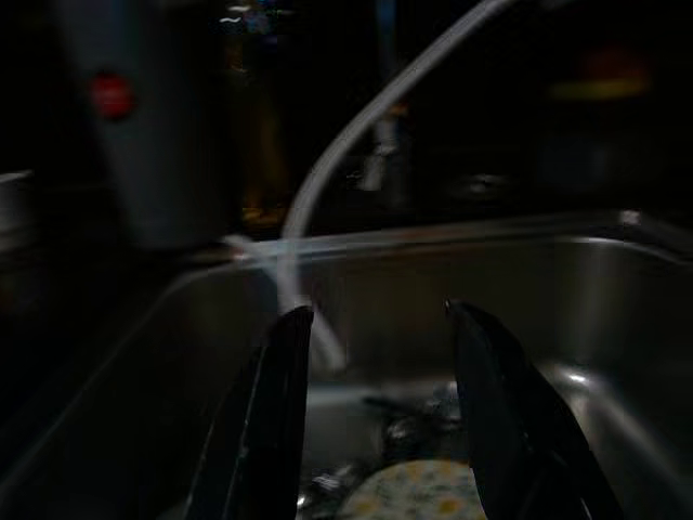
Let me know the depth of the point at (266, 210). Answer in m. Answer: 0.506 m
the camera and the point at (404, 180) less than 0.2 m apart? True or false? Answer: False
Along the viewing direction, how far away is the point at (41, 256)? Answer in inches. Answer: 19.4 in
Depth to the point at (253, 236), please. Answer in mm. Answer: 492 mm
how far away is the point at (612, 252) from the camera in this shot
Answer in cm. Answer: 43.2 cm
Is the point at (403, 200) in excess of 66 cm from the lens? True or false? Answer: False
